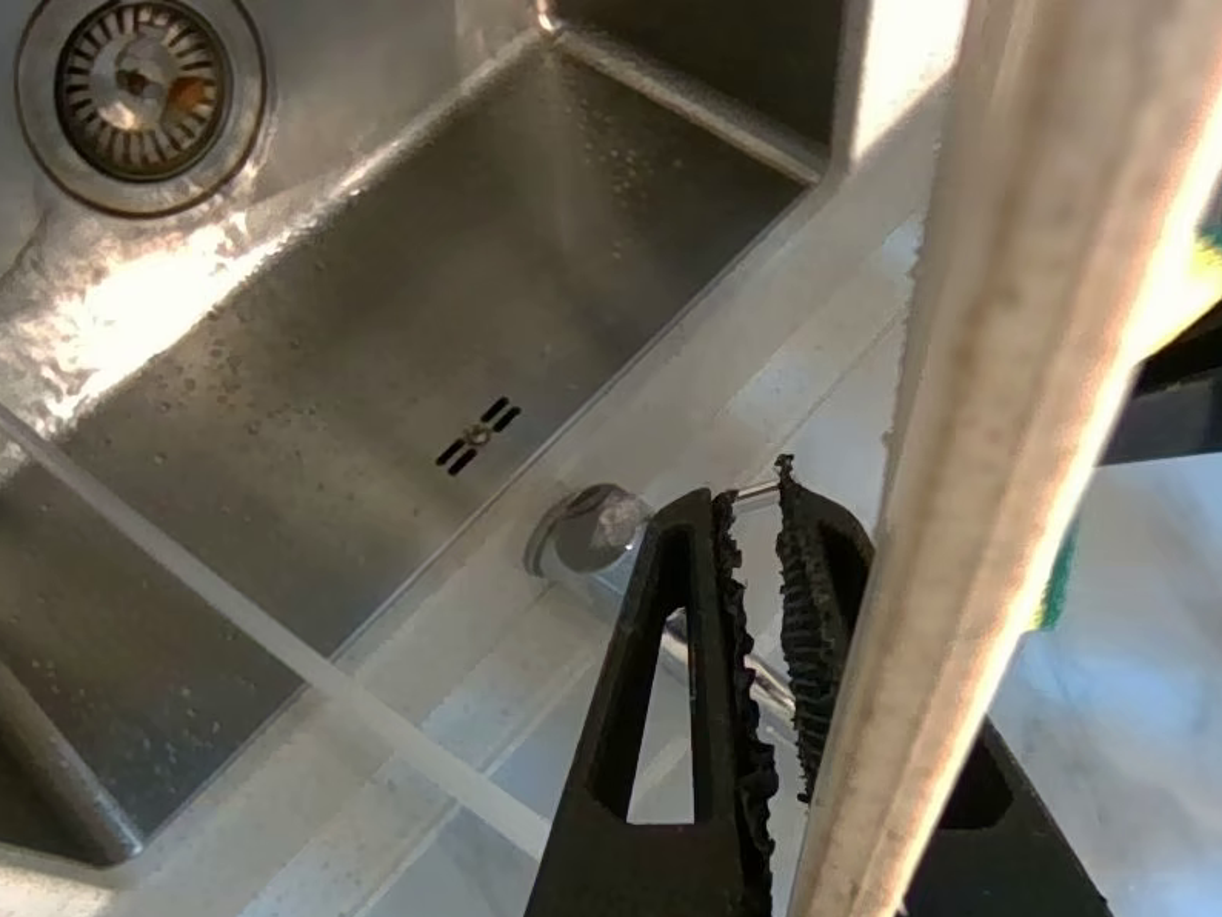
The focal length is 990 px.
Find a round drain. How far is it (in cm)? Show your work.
Location: (137, 66)
Opposite edges: (19, 107), (262, 107)
Apparent size = 262 - 19 = 243 px
Actual size ≈ 11.1 cm
Distance from the camera = focal length · actual size / apparent size = 990 · 11.1 / 243 = 45.2 cm
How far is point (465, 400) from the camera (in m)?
0.51
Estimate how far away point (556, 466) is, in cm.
49.4
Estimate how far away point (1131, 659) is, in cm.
53.7
